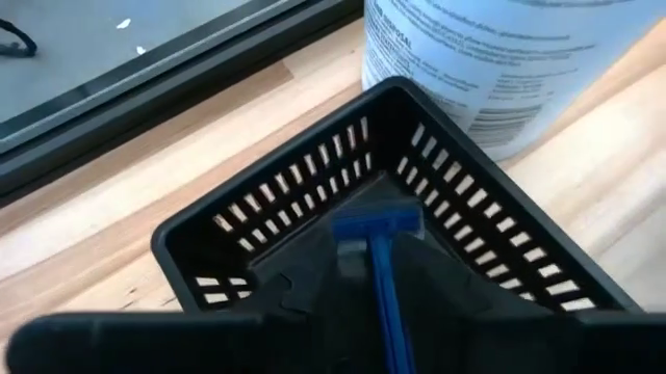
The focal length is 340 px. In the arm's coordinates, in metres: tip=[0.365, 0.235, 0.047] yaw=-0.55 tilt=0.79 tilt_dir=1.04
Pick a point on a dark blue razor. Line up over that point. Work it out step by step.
Dark blue razor: at (380, 271)
Spot straight below the gripper: (361, 275)
Gap right in the picture ≈ 0.007 m
Gap up in the picture ≈ 0.000 m
Picture right, in the arm's axes = (cos(yaw), sin(yaw)) = (cos(-0.55), sin(-0.55)) = (0.853, -0.523)
Picture up, in the arm's axes = (-sin(yaw), cos(yaw)) = (0.523, 0.853)
Move = gap right × picture right + gap up × picture up = 0.007 × (0.853, -0.523) + 0.000 × (0.523, 0.853) = (0.006, -0.004) m
Target = tip + move = (0.365, 0.235) + (0.006, -0.004) = (0.371, 0.231) m
Length of the move = √(0.006² + (-0.004)²) = 0.007 m
Lined up already (within 0.02 m)? 0.007 < 0.02, so yes
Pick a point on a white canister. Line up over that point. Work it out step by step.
White canister: at (500, 52)
Spot straight below the gripper: (361, 275)
Gap right in the picture ≈ 0.041 m
Gap up in the picture ≈ 0.052 m
Picture right, in the arm's axes = (cos(yaw), sin(yaw)) = (cos(-0.55), sin(-0.55)) = (0.853, -0.523)
Picture up, in the arm's axes = (-sin(yaw), cos(yaw)) = (0.523, 0.853)
Move = gap right × picture right + gap up × picture up = 0.041 × (0.853, -0.523) + 0.052 × (0.523, 0.853) = (0.062, 0.023) m
Target = tip + move = (0.365, 0.235) + (0.062, 0.023) = (0.427, 0.258) m
Length of the move = √(0.062² + 0.023²) = 0.066 m
Lined up already (within 0.02 m)? 0.066 ≥ 0.02, so no
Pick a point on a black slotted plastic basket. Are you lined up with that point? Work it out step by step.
Black slotted plastic basket: at (311, 217)
Spot straight below the gripper: (361, 275)
Gap right in the picture ≈ -0.023 m
Gap up in the picture ≈ 0.027 m
Picture right, in the arm's axes = (cos(yaw), sin(yaw)) = (cos(-0.55), sin(-0.55)) = (0.853, -0.523)
Picture up, in the arm's axes = (-sin(yaw), cos(yaw)) = (0.523, 0.853)
Move = gap right × picture right + gap up × picture up = -0.023 × (0.853, -0.523) + 0.027 × (0.523, 0.853) = (-0.005, 0.035) m
Target = tip + move = (0.365, 0.235) + (-0.005, 0.035) = (0.360, 0.270) m
Length of the move = √((-0.005)² + 0.035²) = 0.035 m
Lined up (within 0.02 m)? 0.035 ≥ 0.02, so no
